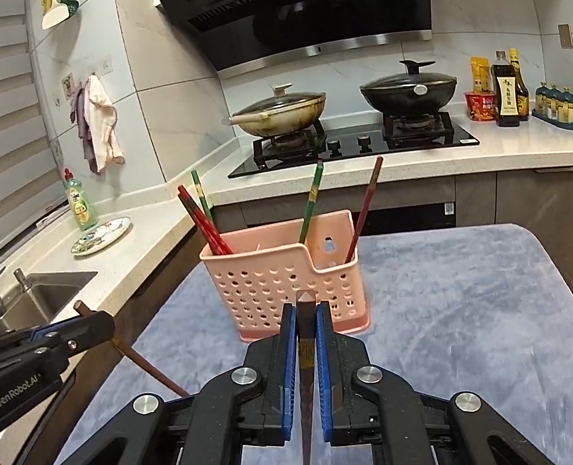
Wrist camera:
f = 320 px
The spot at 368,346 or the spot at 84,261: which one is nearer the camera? spot at 368,346
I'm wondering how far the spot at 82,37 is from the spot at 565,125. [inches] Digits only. 65.1
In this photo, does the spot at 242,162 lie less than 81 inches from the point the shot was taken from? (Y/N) Y
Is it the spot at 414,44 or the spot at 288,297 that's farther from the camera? spot at 414,44
